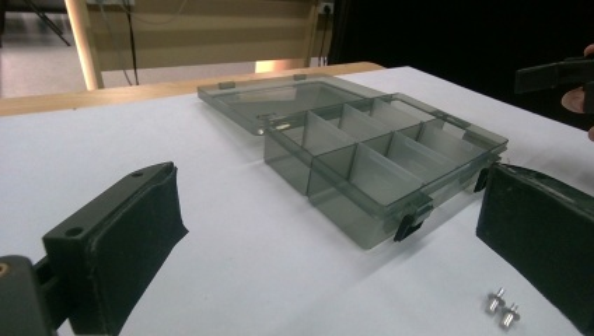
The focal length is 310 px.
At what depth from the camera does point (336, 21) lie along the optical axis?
1471mm

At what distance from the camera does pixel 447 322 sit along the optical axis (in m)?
0.171

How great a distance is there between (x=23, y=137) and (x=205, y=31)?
143.8 centimetres

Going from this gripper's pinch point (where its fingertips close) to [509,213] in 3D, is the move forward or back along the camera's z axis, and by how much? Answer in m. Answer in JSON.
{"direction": "back", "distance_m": 0.030}

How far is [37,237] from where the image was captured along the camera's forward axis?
18.2 cm

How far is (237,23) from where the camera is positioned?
5.217 ft

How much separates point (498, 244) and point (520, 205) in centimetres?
1.4

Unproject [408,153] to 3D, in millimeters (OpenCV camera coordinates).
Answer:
(98, -13, 266)

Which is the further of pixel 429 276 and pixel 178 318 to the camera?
pixel 429 276

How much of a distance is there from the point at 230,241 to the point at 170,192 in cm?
12.3

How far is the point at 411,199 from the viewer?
19.7 cm

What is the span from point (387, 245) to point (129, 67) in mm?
1543

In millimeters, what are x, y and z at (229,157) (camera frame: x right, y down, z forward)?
(-62, -10, 278)

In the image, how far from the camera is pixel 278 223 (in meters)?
0.218

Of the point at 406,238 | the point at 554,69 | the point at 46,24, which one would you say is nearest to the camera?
the point at 406,238

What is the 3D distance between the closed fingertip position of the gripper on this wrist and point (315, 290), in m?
0.096

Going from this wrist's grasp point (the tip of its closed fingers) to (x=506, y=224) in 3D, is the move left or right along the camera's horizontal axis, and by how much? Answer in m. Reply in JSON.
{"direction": "right", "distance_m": 0.047}

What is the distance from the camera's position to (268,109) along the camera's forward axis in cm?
37.3

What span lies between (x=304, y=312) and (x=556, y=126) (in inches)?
19.80

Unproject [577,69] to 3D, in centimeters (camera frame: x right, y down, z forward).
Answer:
(27.6, -9.8, 29.7)

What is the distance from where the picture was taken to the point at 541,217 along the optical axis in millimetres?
73

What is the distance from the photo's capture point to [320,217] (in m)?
0.227

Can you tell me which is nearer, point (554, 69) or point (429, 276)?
point (429, 276)

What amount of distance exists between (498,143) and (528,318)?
6.45 inches

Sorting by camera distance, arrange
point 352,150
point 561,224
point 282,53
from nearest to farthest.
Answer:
1. point 561,224
2. point 352,150
3. point 282,53

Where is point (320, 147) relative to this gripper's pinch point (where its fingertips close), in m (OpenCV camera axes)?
(0.011, -0.021, 0.169)

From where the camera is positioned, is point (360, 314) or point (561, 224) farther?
point (360, 314)
